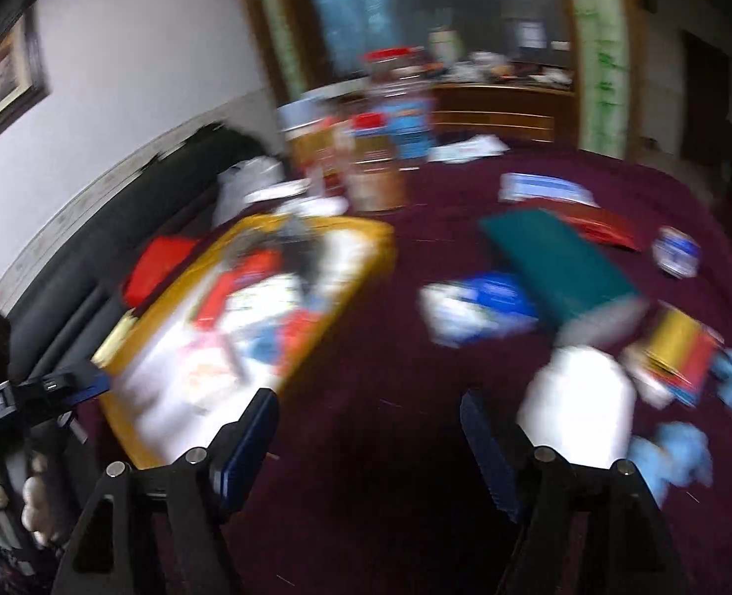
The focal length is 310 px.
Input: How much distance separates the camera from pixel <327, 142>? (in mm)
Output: 437 millimetres
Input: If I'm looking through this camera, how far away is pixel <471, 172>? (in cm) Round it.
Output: 47 centimetres
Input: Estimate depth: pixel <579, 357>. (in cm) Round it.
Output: 18 centimetres
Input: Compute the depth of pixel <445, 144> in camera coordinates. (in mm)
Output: 565 millimetres
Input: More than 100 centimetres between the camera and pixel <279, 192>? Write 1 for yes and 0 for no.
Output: 0
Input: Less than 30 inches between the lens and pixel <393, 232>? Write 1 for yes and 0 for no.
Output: 1
